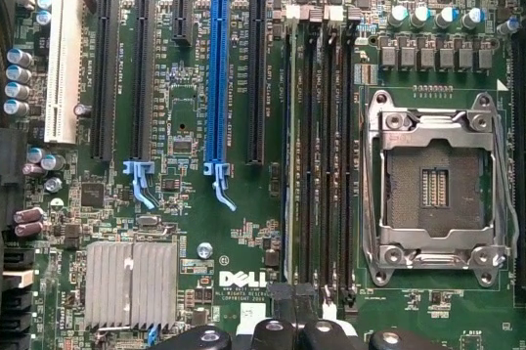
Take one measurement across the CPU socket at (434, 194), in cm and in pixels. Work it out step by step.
Real span ≈ 8.4 cm
Edge pixels: (434, 109), (434, 269)
Apparent span = 269 - 109 = 160 px
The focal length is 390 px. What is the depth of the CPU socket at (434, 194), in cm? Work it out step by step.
Distance from the camera = focal length * real span / apparent span = 390 * 8.4 / 160 = 20.5 cm
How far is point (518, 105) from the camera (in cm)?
20.8
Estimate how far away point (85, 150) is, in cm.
20.9
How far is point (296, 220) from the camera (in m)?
0.20
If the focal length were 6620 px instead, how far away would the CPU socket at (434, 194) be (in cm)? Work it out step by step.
Distance from the camera = focal length * real span / apparent span = 6620 * 8.4 / 160 = 347.6 cm
